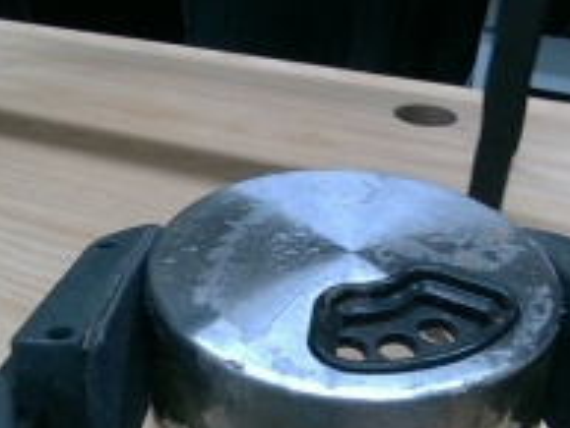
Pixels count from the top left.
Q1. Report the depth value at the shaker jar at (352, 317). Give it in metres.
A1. Roughly 0.076 metres.

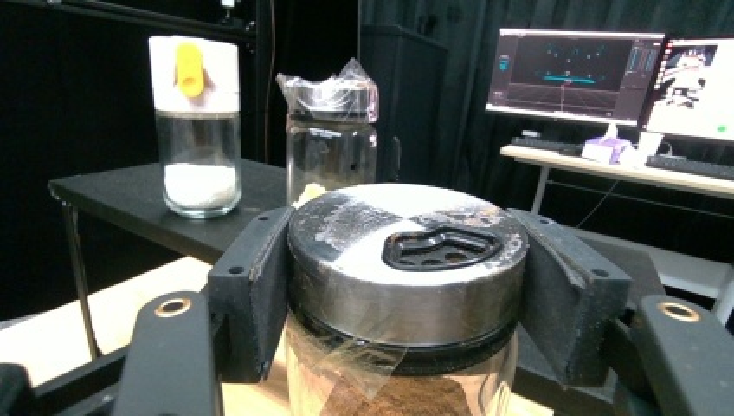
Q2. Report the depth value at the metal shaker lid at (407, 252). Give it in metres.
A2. Roughly 0.077 metres.

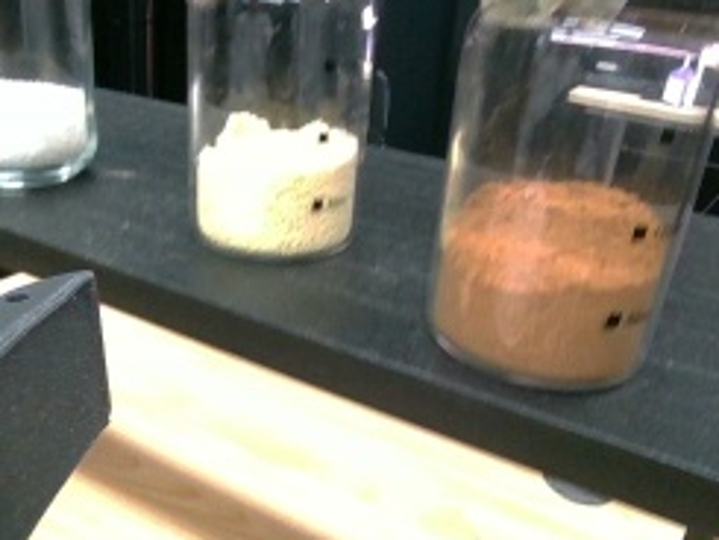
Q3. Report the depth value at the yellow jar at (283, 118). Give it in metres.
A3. Roughly 0.186 metres.

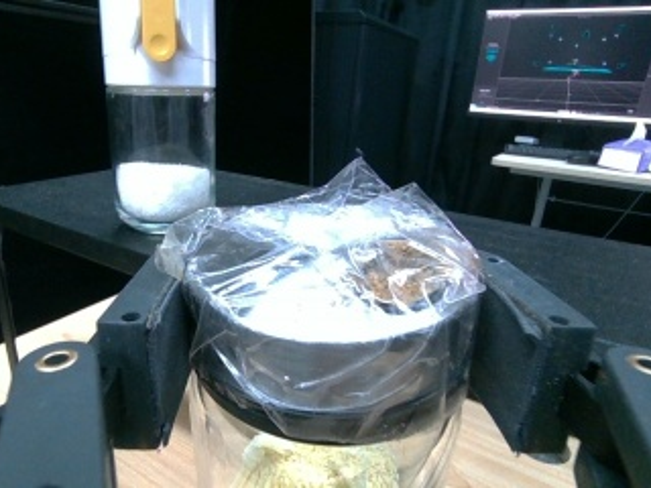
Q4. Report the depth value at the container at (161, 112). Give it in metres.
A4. Roughly 0.223 metres.

